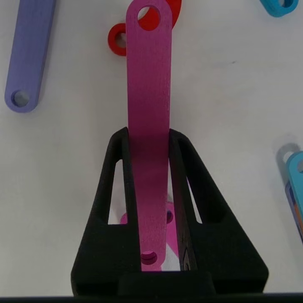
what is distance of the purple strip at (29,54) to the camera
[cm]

about 14.9 centimeters

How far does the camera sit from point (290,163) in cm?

about 18.8 centimeters

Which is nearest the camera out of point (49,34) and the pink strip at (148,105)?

the pink strip at (148,105)

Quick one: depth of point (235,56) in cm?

about 18.1 centimeters

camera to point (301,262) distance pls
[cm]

about 21.4 centimeters

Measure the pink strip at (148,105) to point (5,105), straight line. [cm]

about 9.6 centimeters

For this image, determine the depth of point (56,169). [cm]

about 16.8 centimeters

